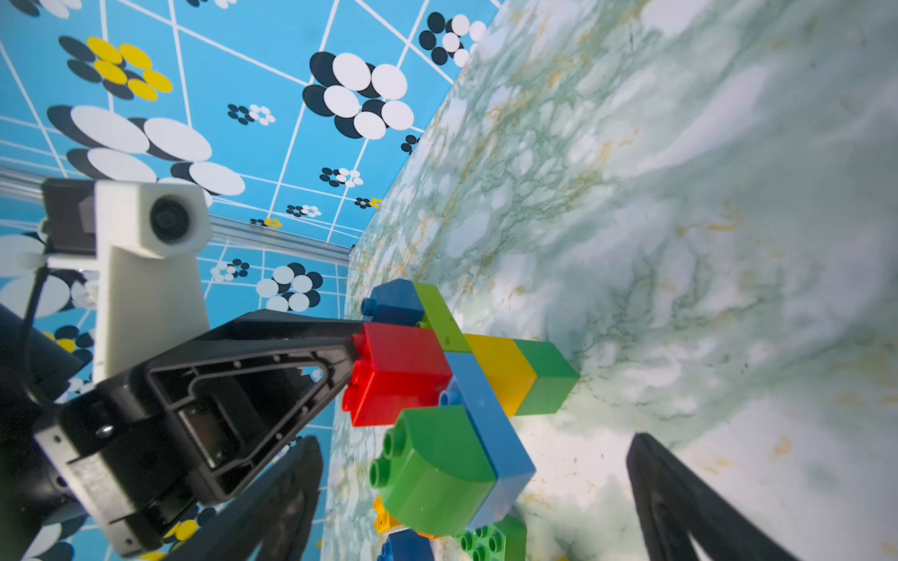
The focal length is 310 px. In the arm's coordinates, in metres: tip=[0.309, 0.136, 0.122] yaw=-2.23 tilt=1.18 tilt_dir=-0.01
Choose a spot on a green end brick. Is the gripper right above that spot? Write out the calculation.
Green end brick: at (431, 474)
Going straight down, the gripper lands at: (659, 435)
Gap right in the picture ~ -0.017 m
Gap up in the picture ~ -0.008 m
Picture right, in the arm's axes = (cos(yaw), sin(yaw)) = (cos(-2.23), sin(-2.23)) = (-0.612, -0.790)
Picture up, in the arm's axes = (-sin(yaw), cos(yaw)) = (0.790, -0.612)
Move = gap right * picture right + gap up * picture up = -0.017 * (-0.612, -0.790) + (-0.008) * (0.790, -0.612) = (0.004, 0.018) m
Goal = tip + move = (0.309, 0.136) + (0.004, 0.018) = (0.313, 0.154) m
Length of the move = sqrt(0.004**2 + 0.018**2) = 0.018 m
Lined up (within 0.02 m)? 0.018 < 0.02, so yes
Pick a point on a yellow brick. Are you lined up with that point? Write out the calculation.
Yellow brick: at (510, 372)
Going straight down, the gripper lands at: (659, 435)
Gap right in the picture ~ -0.046 m
Gap up in the picture ~ 0.027 m
Picture right, in the arm's axes = (cos(yaw), sin(yaw)) = (cos(-2.23), sin(-2.23)) = (-0.612, -0.790)
Picture up, in the arm's axes = (-sin(yaw), cos(yaw)) = (0.790, -0.612)
Move = gap right * picture right + gap up * picture up = -0.046 * (-0.612, -0.790) + 0.027 * (0.790, -0.612) = (0.049, 0.020) m
Goal = tip + move = (0.309, 0.136) + (0.049, 0.020) = (0.358, 0.156) m
Length of the move = sqrt(0.049**2 + 0.020**2) = 0.053 m
Lined up (within 0.02 m)? 0.053 >= 0.02, so no
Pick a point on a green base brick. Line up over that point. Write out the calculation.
Green base brick: at (438, 320)
Going straight down, the gripper lands at: (659, 435)
Gap right in the picture ~ -0.069 m
Gap up in the picture ~ 0.054 m
Picture right, in the arm's axes = (cos(yaw), sin(yaw)) = (cos(-2.23), sin(-2.23)) = (-0.612, -0.790)
Picture up, in the arm's axes = (-sin(yaw), cos(yaw)) = (0.790, -0.612)
Move = gap right * picture right + gap up * picture up = -0.069 * (-0.612, -0.790) + 0.054 * (0.790, -0.612) = (0.085, 0.021) m
Goal = tip + move = (0.309, 0.136) + (0.085, 0.021) = (0.394, 0.157) m
Length of the move = sqrt(0.085**2 + 0.021**2) = 0.088 m
Lined up already (within 0.02 m)? 0.088 >= 0.02, so no
